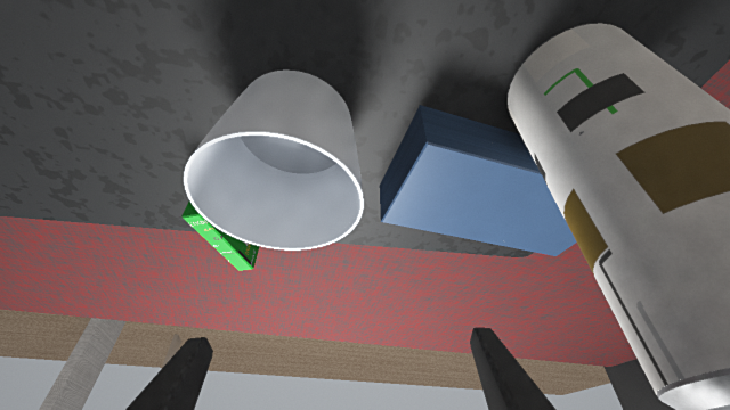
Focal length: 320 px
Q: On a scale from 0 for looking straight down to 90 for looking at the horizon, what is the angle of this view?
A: approx. 49 degrees
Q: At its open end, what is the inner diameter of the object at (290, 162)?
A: approx. 7 centimetres
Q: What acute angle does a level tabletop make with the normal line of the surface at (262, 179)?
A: approx. 8 degrees
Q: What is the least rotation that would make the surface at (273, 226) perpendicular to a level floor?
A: approx. 6 degrees
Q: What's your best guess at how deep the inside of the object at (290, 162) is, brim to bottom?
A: approx. 5 centimetres
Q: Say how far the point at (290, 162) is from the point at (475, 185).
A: approx. 10 centimetres
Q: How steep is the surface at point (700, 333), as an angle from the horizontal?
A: approx. 90 degrees
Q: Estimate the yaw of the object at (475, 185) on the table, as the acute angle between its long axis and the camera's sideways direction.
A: approx. 17 degrees
